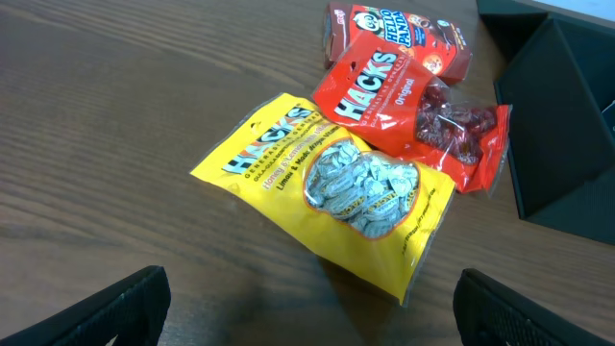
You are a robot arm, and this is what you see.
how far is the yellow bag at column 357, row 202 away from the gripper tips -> Approximately 99 millimetres.
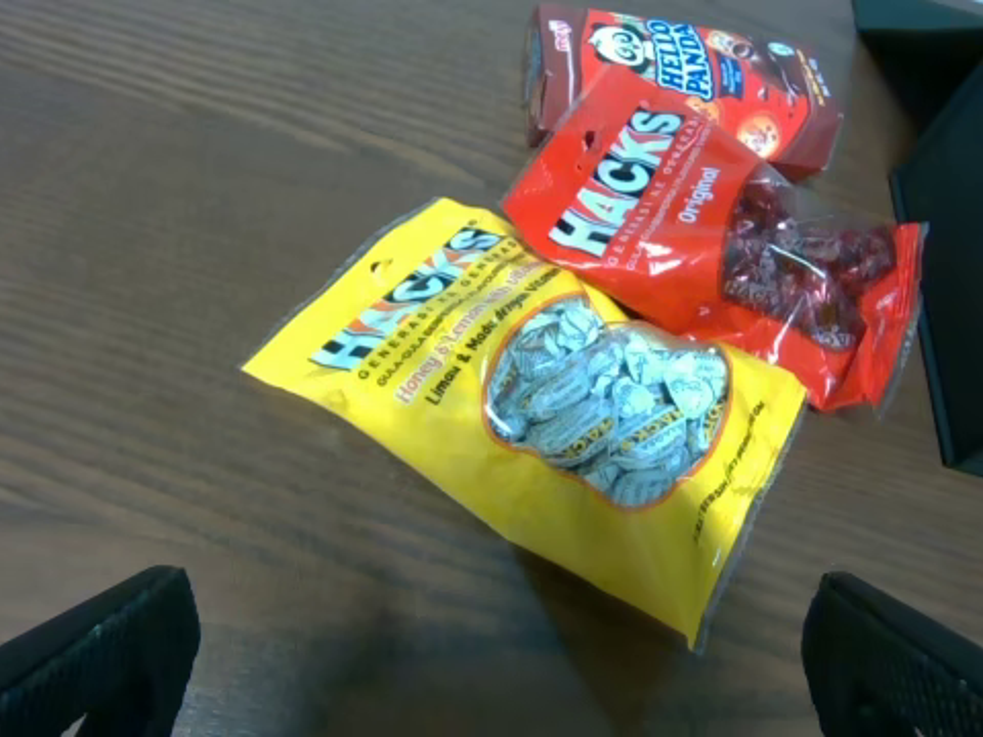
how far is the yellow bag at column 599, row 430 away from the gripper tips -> Approximately 99 millimetres.
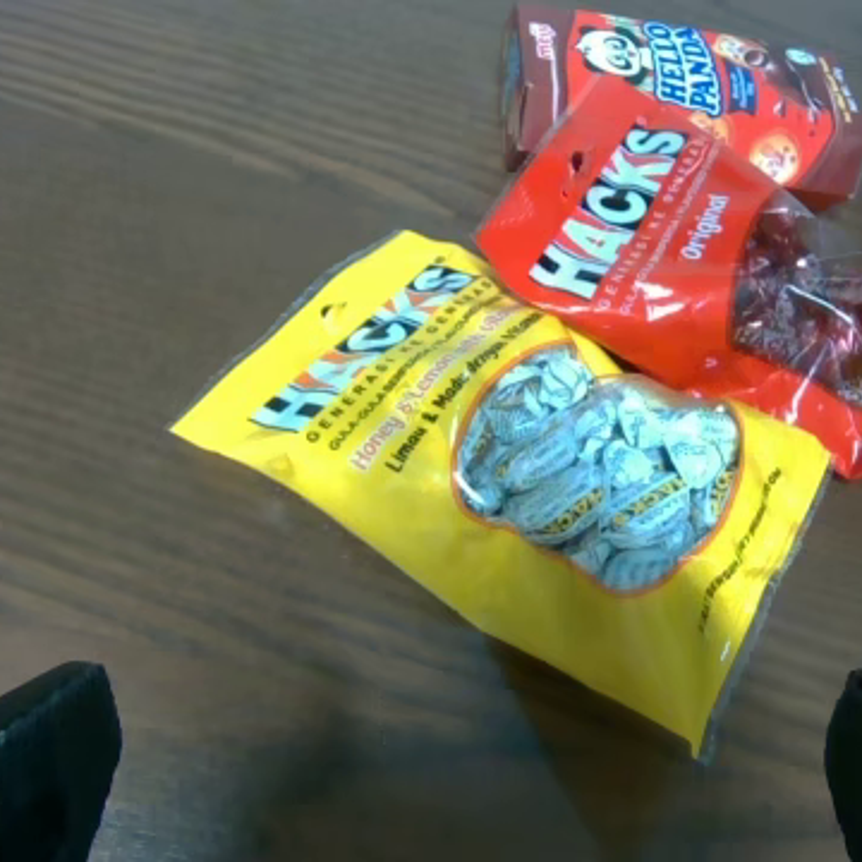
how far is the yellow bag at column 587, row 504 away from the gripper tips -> Approximately 99 millimetres.
